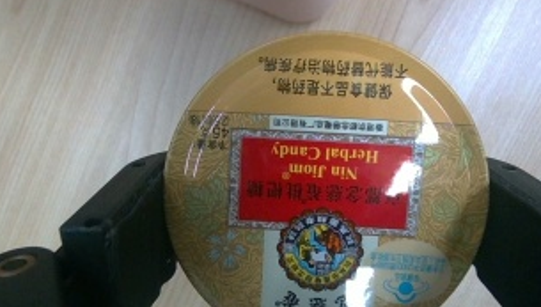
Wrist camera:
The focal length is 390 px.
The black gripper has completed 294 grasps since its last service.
Question: How much further from the lens than the round gold candy tin at column 325, row 190 is the spot at pixel column 87, row 178?
Answer: Close to 6.6 inches.

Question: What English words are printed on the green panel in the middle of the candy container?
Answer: The panel is red, not green, and its English words are "Nin Jiom Herbal Candy".

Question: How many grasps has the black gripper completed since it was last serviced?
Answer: 294 grasps

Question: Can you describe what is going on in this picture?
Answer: A round gold tin of Nin Jiom Herbal Candy sits between two black gripper jaws, with its printing upside down in the view. Below it is a pale wood-grain surface, and part of a pinkish object shows at the top edge.

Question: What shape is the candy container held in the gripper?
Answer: Round

